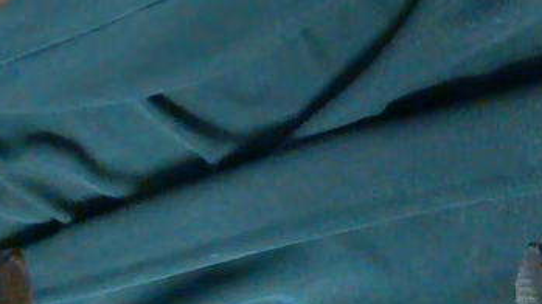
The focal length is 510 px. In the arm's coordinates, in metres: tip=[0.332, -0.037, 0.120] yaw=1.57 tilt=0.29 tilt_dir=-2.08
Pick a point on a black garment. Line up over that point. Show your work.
Black garment: pixel (340, 92)
Where the gripper would land: (347, 105)
Error right in the image ≈ -0.003 m
Error up in the image ≈ 0.004 m
Image right, in the arm's axes = (cos(yaw), sin(yaw)) = (cos(1.57), sin(1.57)) = (0.001, 1.000)
Image up, in the arm's axes = (-sin(yaw), cos(yaw)) = (-1.000, 0.001)
Move = error right · image right + error up · image up = -0.003 · (0.001, 1.000) + 0.004 · (-1.000, 0.001) = (-0.004, -0.003) m
New position = tip + move = (0.332, -0.037) + (-0.004, -0.003) = (0.328, -0.040) m
Length of the move = √((-0.004)² + (-0.003)²) = 0.005 m
Already lined up (within 0.02 m)? 0.005 < 0.02, so yes
